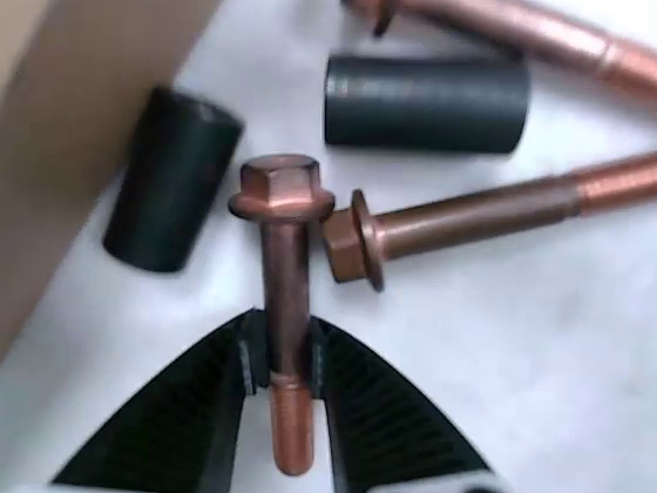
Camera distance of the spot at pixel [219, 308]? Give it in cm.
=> approx. 12.5 centimeters
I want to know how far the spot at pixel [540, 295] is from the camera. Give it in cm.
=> approx. 12.2 centimeters
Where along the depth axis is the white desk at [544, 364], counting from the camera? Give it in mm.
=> approx. 126 millimeters
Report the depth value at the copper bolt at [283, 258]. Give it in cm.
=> approx. 11.2 centimeters
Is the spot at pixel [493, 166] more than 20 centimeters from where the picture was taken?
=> no
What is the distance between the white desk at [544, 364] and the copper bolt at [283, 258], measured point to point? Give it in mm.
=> approx. 67 millimeters
